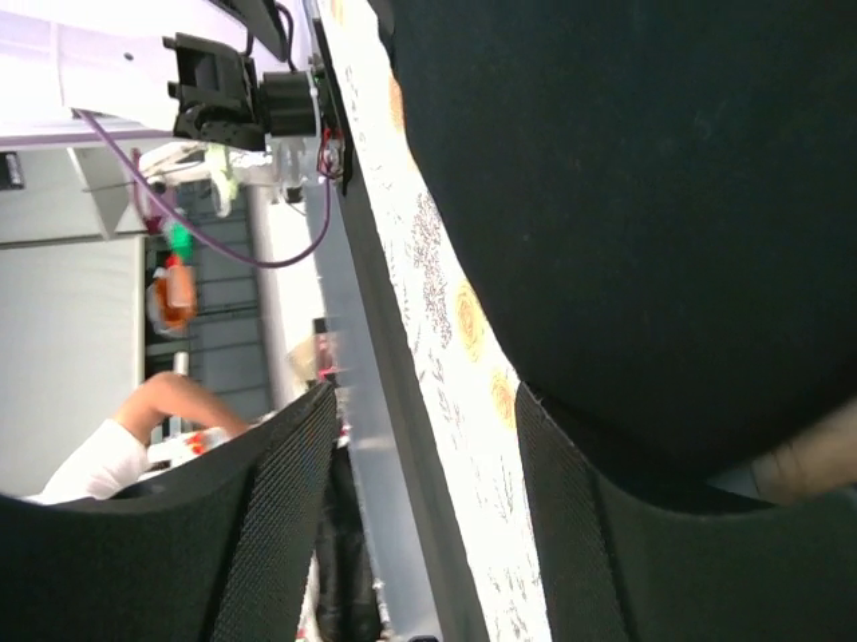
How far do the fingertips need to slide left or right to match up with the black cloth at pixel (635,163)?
Right: 3.8 centimetres
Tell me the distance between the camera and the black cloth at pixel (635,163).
9.3 centimetres
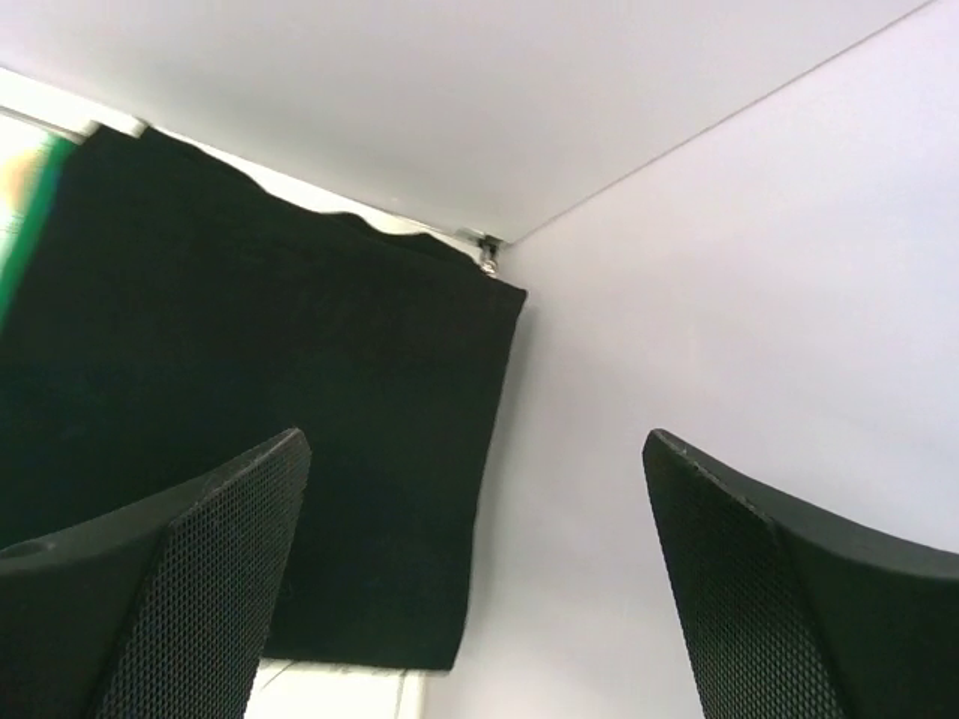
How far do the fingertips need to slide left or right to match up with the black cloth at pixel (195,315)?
Left: 14.1 centimetres
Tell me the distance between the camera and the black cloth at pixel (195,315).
29.2 centimetres
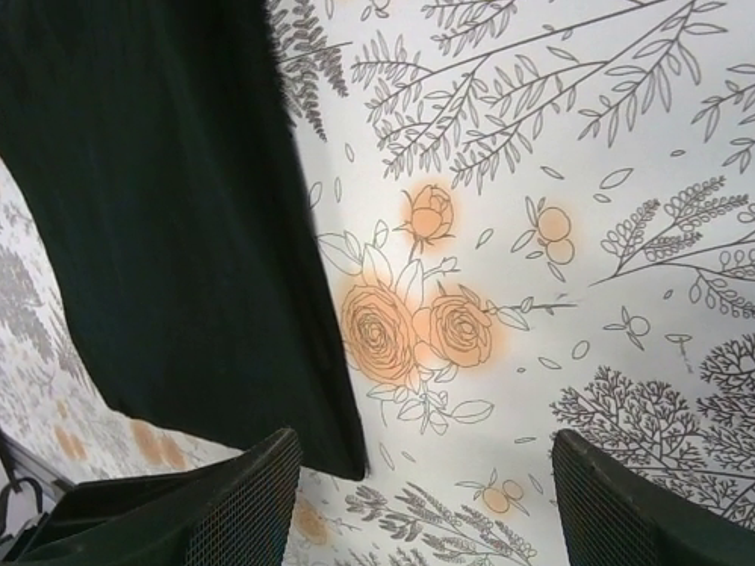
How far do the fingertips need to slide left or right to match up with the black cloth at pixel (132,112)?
Left: 13.2 centimetres
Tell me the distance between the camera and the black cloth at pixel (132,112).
26.2 centimetres
